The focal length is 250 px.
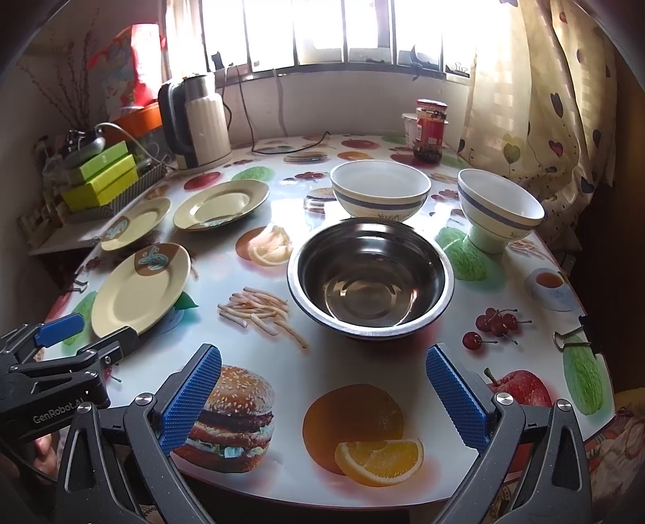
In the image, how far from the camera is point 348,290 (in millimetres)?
216

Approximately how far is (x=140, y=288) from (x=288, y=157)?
1.312ft

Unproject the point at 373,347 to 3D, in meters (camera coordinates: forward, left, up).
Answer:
(0.179, -0.039, -0.056)

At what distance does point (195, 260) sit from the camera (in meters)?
0.265

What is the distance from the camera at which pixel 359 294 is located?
0.213 metres

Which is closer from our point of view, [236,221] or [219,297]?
[219,297]

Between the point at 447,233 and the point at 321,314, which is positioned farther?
the point at 447,233

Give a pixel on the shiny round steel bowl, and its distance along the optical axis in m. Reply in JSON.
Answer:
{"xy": [371, 277], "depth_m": 0.222}

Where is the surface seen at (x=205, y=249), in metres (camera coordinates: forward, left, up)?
(0.279, 0.142, 0.030)

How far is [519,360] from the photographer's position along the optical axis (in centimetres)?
15.0

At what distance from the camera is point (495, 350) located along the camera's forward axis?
0.162 metres

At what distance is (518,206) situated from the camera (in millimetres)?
224

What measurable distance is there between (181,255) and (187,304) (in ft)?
0.226

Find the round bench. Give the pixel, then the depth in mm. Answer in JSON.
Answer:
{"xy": [363, 479], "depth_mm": 110}

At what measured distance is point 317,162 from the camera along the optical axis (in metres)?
0.460

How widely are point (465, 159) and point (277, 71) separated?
57.2 centimetres

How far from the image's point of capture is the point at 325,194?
356 millimetres

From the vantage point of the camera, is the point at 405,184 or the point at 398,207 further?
the point at 405,184

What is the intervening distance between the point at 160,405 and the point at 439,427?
0.521 ft
